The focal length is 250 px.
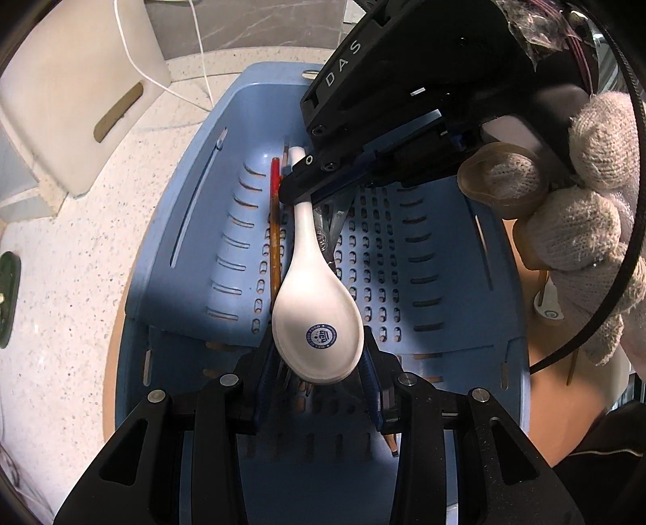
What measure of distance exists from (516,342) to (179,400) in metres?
0.146

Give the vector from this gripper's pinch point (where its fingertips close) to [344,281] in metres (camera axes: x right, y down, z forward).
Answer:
(0.017, -0.026, 0.037)

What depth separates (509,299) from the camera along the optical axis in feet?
0.322

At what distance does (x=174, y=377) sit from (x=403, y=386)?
0.341 ft

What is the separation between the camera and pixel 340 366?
0.104 m

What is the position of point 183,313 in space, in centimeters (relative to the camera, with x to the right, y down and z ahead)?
(-7.0, 2.3, 11.4)

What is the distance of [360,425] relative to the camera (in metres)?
0.132

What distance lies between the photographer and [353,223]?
0.618 feet

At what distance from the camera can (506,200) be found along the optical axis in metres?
0.064

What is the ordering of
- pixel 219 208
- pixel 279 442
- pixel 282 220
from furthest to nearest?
pixel 282 220 → pixel 219 208 → pixel 279 442

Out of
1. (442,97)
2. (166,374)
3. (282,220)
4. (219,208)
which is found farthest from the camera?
(282,220)

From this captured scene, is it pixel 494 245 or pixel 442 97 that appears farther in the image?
pixel 494 245

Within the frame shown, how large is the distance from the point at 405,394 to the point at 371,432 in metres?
0.086

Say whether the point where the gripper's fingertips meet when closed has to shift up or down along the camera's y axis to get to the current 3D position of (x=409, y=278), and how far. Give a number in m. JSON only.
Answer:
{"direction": "up", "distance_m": 0.028}

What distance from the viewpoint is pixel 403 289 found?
169 millimetres

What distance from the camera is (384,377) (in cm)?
8.1

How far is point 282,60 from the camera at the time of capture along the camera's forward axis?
290mm

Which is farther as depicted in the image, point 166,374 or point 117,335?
point 117,335

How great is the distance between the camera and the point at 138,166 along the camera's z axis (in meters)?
0.205

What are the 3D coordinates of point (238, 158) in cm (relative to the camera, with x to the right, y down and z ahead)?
(-6.3, -8.6, 17.5)

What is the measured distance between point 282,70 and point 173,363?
23.1cm

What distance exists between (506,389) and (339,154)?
0.140m

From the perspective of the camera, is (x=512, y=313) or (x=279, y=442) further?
(x=279, y=442)

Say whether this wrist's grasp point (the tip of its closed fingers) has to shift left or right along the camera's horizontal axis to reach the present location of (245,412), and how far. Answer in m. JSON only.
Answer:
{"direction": "left", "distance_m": 0.023}

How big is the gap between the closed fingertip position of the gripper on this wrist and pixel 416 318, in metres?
0.075

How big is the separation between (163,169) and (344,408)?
0.869 feet

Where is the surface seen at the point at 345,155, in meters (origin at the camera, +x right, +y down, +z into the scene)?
(0.012, -0.051, 0.105)
